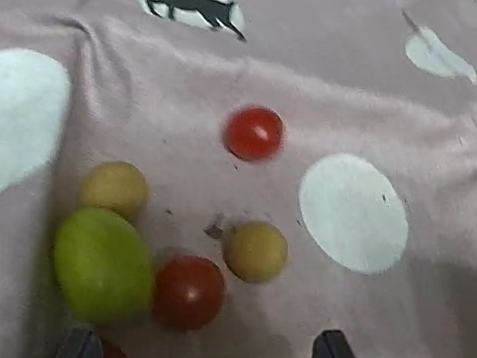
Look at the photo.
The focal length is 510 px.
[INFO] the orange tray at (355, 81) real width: Not in the image.
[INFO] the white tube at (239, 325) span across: White tube not visible.
[INFO] pixel of the lone tomato: (253, 132)
